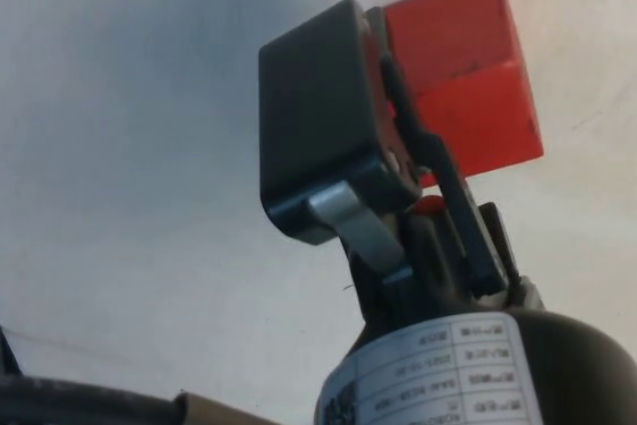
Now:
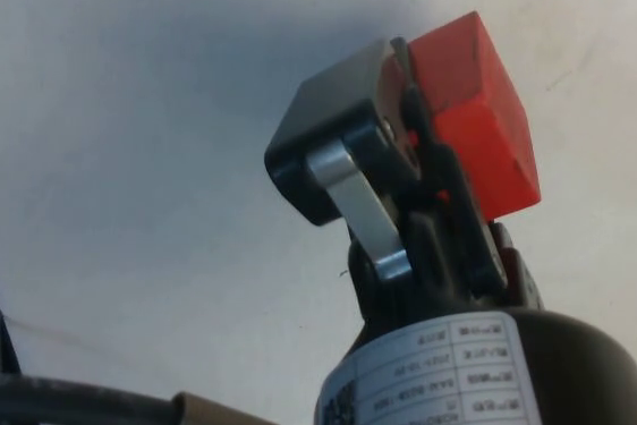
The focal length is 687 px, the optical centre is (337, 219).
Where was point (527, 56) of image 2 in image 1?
[550, 106]
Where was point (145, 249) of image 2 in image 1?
[144, 272]
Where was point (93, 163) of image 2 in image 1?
[88, 199]
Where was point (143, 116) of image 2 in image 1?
[140, 158]
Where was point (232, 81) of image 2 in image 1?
[235, 127]
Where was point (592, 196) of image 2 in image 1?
[607, 229]
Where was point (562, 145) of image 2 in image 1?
[581, 185]
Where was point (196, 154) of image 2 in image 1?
[196, 192]
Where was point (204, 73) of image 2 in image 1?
[205, 120]
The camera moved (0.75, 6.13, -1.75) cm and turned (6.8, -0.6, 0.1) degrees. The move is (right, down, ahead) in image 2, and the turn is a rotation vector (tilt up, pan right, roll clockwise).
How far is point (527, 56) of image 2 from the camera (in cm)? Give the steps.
Same point in image 1: (550, 106)
Lens distortion: small
Corrected for the turn = (550, 106) rotated by (-6.8, 0.6, -0.1) degrees = (555, 188)
Disparity in y = 188 - 56 = 132 px
Pixels from centre = 188 - 219 = -31 px
Depth = (focal length * move down - pixels from centre * move ahead) / disparity = (687 * 6.13 - (-31) * (-1.75)) / 132 = (4211.31 - 54.25) / 132 = 4157.06 / 132 = 31.5 cm
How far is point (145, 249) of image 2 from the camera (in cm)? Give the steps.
Same point in image 1: (144, 272)
Lens distortion: small
Corrected for the turn = (144, 272) rotated by (-6.8, 0.6, -0.1) degrees = (149, 355)
Disparity in y = 355 - 249 = 106 px
Pixels from centre = 355 - 219 = 136 px
Depth = (focal length * move down - pixels from centre * move ahead) / disparity = (687 * 6.13 - 136 * (-1.75)) / 106 = (4211.31 - (-238)) / 106 = 4449.31 / 106 = 42.0 cm
